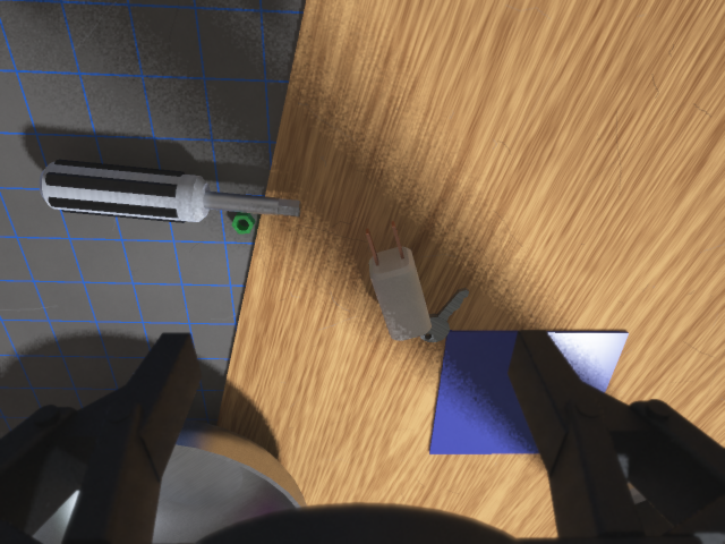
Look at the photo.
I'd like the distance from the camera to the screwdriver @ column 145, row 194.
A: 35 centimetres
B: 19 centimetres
B
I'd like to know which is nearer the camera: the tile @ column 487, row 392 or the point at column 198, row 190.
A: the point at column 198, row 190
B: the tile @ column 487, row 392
A
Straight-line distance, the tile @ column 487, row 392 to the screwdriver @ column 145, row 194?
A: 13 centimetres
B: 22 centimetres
B
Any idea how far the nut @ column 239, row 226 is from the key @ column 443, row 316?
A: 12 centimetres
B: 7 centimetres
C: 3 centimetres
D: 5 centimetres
A
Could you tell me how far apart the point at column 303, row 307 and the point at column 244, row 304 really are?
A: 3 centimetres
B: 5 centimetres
A
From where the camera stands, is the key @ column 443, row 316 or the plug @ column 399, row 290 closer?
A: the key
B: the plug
B
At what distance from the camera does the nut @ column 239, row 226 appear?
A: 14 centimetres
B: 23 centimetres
B
